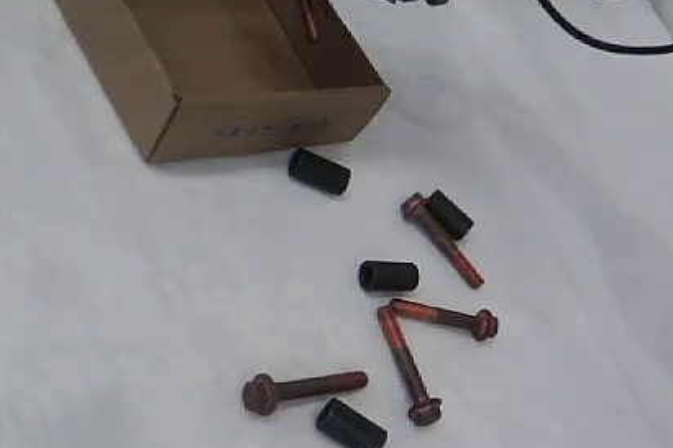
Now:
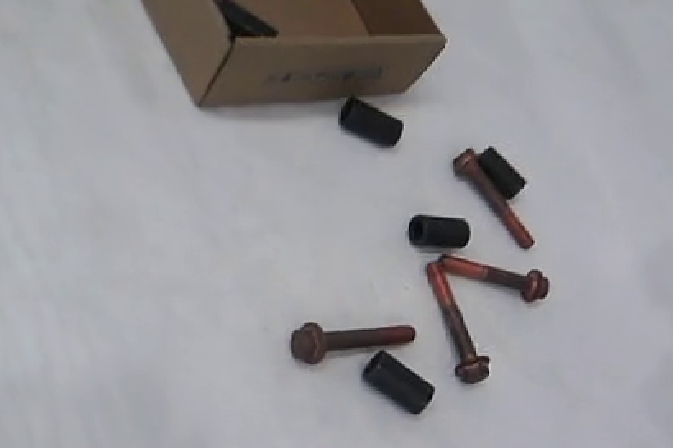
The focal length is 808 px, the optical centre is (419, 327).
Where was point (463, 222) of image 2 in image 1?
[412, 265]
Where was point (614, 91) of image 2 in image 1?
[557, 132]
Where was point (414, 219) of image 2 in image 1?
[363, 264]
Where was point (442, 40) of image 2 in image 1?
[386, 91]
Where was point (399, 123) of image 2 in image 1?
[347, 172]
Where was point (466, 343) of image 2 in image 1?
[419, 386]
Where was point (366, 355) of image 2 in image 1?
[319, 403]
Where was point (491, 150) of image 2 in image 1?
[438, 193]
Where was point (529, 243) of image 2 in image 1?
[478, 283]
